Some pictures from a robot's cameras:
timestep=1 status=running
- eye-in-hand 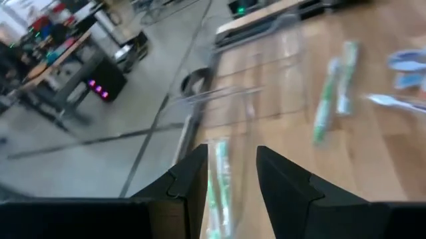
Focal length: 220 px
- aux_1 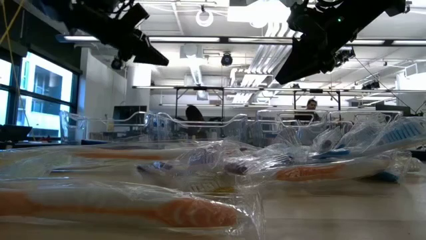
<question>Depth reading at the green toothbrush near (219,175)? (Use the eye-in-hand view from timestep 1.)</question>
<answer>about 0.367 m</answer>
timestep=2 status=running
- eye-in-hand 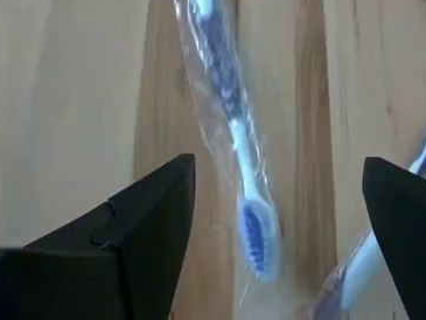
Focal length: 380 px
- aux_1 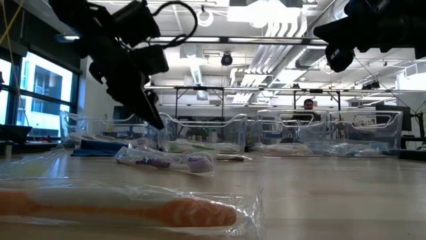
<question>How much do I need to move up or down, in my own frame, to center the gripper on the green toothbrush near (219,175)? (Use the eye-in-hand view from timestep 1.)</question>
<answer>down: 0.157 m</answer>
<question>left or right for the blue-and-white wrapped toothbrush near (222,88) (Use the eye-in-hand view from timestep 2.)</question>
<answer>left</answer>
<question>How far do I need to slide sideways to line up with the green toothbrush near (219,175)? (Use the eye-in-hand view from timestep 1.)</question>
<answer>left: 0.003 m</answer>
